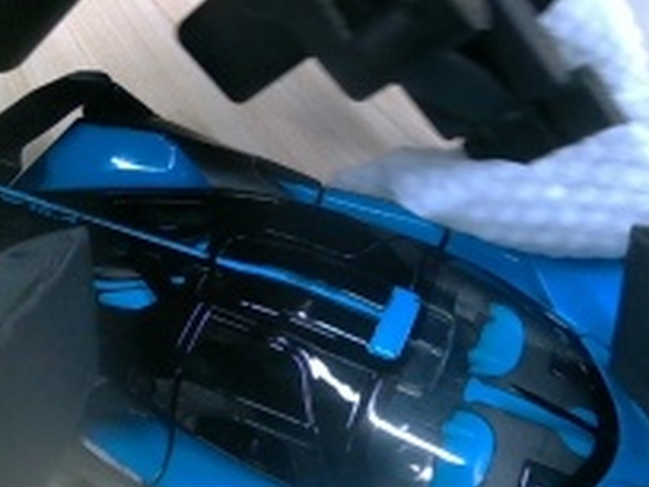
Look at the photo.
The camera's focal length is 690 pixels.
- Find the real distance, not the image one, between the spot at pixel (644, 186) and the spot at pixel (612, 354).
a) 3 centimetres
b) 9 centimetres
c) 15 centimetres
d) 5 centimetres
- a)
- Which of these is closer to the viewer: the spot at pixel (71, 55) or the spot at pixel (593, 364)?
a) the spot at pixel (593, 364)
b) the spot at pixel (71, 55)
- a)
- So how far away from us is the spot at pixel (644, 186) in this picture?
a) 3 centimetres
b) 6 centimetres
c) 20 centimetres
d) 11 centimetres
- d)
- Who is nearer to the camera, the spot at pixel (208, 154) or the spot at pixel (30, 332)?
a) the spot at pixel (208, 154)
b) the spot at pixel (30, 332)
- b)
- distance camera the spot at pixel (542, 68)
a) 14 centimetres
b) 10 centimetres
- b)
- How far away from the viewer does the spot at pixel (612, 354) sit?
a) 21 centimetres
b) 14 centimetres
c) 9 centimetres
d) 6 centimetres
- c)
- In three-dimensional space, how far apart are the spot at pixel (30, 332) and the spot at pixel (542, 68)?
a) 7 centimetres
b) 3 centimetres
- a)
